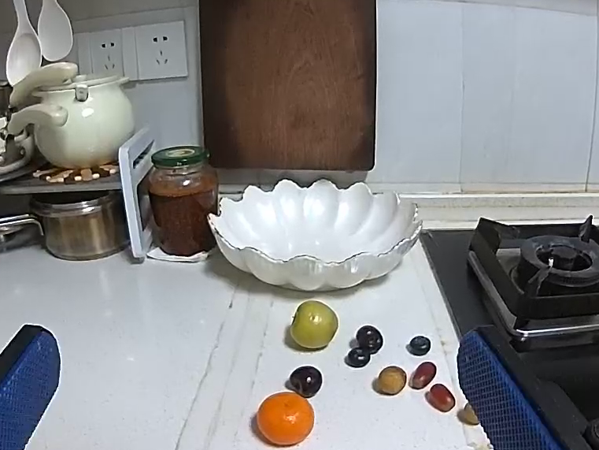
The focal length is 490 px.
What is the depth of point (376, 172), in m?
0.778
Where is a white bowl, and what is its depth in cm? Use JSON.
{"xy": [323, 236], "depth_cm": 72.6}
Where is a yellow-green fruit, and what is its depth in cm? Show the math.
Location: (313, 325)
Edges: (306, 348), (322, 303)
Size in the image = √((322 − 306)² + (348 − 303)²) = 48 px
True size ≈ 4.8 cm
Depth = focal length × true size ÷ size in the image = 490 × 4.8 ÷ 48 = 49.0 cm
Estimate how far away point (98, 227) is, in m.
0.680
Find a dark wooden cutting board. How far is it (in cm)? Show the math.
Location: (287, 12)
Edges: (200, 45), (376, 43)
Size in the image = √((376 − 200)² + (45 − 43)²) = 176 px
True size ≈ 26.7 cm
Depth = focal length × true size ÷ size in the image = 490 × 26.7 ÷ 176 = 74.3 cm
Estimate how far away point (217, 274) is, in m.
0.640
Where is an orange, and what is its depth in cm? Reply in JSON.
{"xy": [283, 418], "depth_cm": 34.5}
